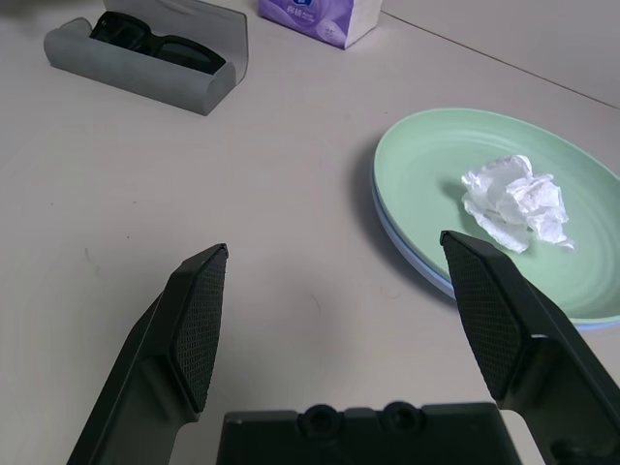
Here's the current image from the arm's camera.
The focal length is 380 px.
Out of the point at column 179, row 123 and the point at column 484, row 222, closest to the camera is the point at column 484, row 222.
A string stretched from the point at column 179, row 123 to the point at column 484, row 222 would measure 9.7 inches.
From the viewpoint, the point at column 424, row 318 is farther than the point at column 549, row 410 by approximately 6.0 inches.
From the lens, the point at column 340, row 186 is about 11.5 inches away.
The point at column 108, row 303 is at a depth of 8.2 inches.
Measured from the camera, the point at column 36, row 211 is 9.4 inches away.
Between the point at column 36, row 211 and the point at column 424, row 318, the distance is 9.9 inches.
